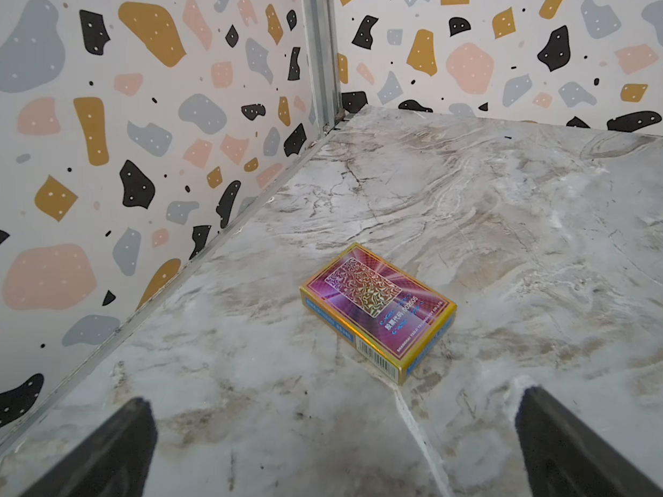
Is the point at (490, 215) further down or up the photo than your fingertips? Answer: Up.
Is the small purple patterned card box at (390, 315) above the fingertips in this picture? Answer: Yes.
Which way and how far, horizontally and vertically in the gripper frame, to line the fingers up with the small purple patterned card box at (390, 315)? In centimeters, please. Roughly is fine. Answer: Right by 4 cm, down by 7 cm.
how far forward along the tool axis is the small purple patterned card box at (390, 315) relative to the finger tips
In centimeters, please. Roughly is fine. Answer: 11 cm.
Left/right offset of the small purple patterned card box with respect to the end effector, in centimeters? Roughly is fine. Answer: Right by 4 cm.
